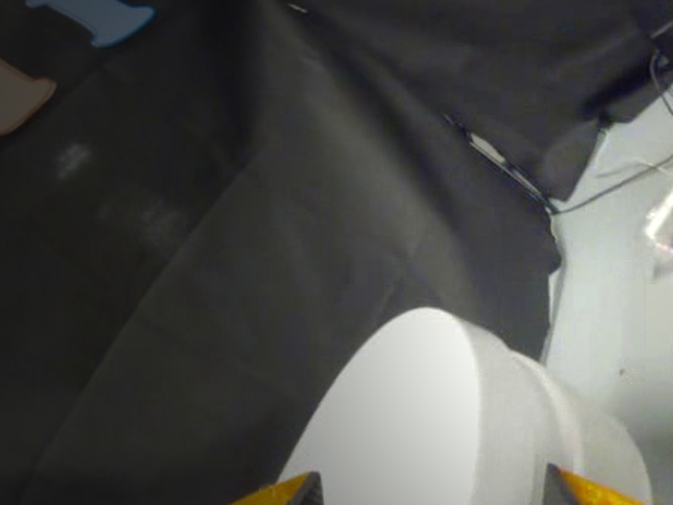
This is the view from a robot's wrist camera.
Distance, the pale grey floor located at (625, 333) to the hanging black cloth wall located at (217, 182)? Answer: About 74.5cm.
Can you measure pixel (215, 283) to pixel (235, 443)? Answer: About 28.8cm.
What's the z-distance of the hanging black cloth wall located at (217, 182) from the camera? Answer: About 84.5cm.
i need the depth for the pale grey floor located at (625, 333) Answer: About 68.6cm.
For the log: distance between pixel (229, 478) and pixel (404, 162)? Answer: About 73.4cm.
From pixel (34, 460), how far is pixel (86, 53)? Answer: About 78.4cm.
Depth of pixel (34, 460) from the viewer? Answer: About 56.7cm.
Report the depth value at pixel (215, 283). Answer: About 78.5cm.
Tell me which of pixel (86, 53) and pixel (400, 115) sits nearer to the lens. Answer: Pixel (86, 53).
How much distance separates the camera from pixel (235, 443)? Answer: About 69.8cm.
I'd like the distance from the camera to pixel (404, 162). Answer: About 97.5cm.
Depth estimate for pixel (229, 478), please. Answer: About 67.0cm.
